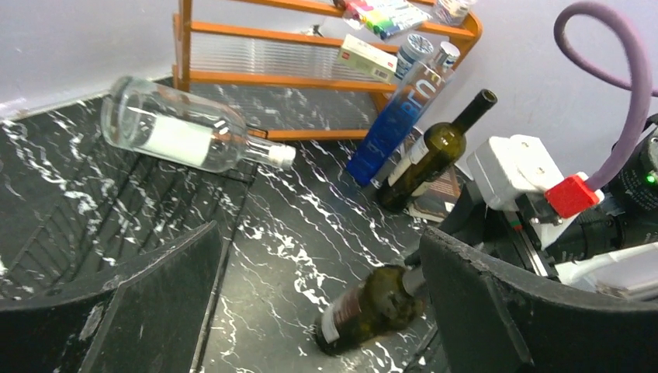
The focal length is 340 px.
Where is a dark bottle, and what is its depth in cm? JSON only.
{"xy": [437, 149], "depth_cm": 55.4}
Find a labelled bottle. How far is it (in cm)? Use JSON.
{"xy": [161, 122], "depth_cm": 42.1}
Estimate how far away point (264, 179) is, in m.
0.63
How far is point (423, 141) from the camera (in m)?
0.57
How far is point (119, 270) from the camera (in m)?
0.09
